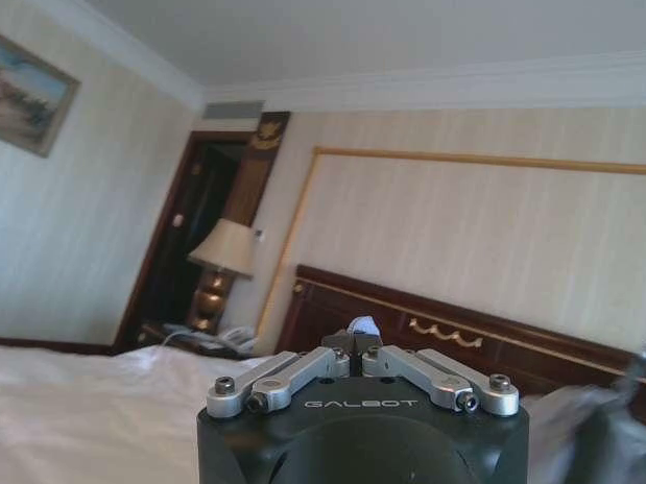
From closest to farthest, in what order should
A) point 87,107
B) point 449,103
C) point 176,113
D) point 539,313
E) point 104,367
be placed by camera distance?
point 104,367
point 539,313
point 449,103
point 87,107
point 176,113

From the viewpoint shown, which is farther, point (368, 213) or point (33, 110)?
point (33, 110)

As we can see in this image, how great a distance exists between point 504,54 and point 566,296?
4.244 ft

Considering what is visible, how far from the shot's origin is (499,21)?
1955 mm

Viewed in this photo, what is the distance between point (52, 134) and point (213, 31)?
1371mm

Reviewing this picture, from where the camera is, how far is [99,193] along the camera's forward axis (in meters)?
3.278

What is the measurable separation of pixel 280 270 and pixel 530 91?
1777 millimetres

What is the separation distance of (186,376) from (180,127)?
282.8 centimetres

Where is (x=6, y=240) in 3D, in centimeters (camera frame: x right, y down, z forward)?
(-219.6, -1.0, 284.8)

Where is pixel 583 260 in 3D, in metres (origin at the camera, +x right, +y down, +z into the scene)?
(1.141, 0.080, 1.777)

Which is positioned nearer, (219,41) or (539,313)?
(539,313)

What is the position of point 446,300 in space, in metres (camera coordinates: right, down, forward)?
(0.619, 0.297, 2.059)

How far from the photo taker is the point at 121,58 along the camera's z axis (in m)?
3.237

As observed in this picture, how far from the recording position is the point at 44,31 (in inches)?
111.07

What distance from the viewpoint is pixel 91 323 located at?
339.5 centimetres

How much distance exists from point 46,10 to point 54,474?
3.202 metres

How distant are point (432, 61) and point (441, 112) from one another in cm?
30.9

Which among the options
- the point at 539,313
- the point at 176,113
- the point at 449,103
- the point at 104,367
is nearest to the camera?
the point at 104,367

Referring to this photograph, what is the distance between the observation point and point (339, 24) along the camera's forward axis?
2330 mm

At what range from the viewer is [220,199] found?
3.812 metres

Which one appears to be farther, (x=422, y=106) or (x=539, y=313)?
(x=422, y=106)

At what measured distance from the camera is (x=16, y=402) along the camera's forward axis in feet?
3.096

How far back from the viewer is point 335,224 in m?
2.581
